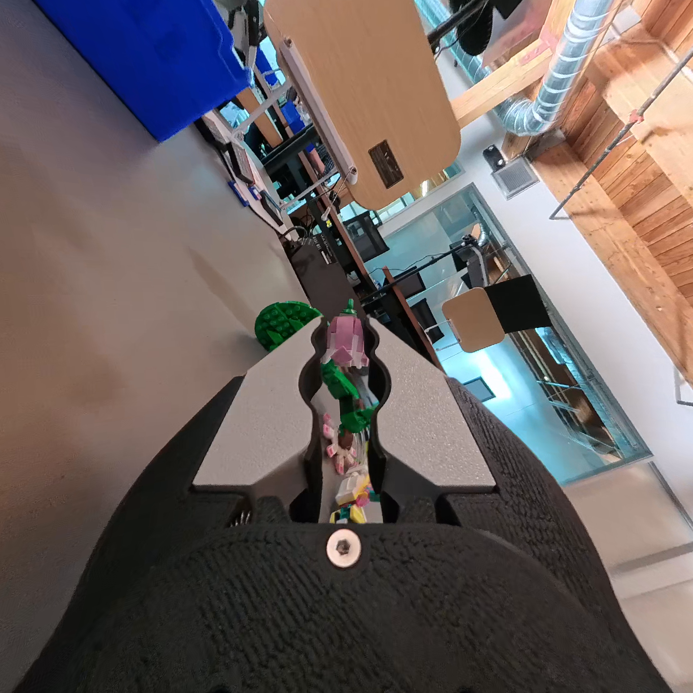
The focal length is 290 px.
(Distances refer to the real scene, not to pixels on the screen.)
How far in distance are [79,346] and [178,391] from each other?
47mm

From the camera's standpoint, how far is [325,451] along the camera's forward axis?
0.28 meters

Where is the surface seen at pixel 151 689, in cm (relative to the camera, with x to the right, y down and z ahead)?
(-2.5, 4.4, 3.7)

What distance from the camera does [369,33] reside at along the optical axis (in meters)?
0.46

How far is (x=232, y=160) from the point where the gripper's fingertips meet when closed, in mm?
431

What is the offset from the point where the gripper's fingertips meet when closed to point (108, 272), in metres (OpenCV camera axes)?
(-0.125, -0.025, 0.000)

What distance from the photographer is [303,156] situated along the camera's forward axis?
1.95 m

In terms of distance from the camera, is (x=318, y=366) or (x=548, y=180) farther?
(x=548, y=180)

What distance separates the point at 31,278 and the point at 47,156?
3.45 inches

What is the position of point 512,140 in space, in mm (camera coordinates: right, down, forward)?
(1892, -2340, 3310)

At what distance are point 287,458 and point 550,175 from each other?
4661 millimetres

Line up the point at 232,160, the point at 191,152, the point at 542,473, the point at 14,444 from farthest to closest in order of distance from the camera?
the point at 232,160
the point at 191,152
the point at 14,444
the point at 542,473

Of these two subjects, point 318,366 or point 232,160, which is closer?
point 318,366

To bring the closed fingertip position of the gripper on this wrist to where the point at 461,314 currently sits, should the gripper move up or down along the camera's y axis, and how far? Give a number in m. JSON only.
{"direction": "up", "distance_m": 0.161}

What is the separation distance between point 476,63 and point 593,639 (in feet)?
13.58

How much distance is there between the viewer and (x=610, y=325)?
3261 millimetres

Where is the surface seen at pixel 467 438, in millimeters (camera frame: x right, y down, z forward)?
(31, 24, 74)

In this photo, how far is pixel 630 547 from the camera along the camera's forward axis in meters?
3.17

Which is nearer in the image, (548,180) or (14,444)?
(14,444)

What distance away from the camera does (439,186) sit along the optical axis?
12.592 feet

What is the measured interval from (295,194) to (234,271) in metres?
2.33

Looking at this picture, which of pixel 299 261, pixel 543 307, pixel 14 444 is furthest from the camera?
pixel 543 307

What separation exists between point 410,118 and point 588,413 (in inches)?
162.25

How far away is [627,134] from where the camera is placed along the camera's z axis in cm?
272.9

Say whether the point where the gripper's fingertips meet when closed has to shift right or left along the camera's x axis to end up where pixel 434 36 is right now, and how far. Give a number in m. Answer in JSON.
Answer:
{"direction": "right", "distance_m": 0.190}

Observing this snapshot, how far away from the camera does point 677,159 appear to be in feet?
7.01

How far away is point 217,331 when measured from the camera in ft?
0.71
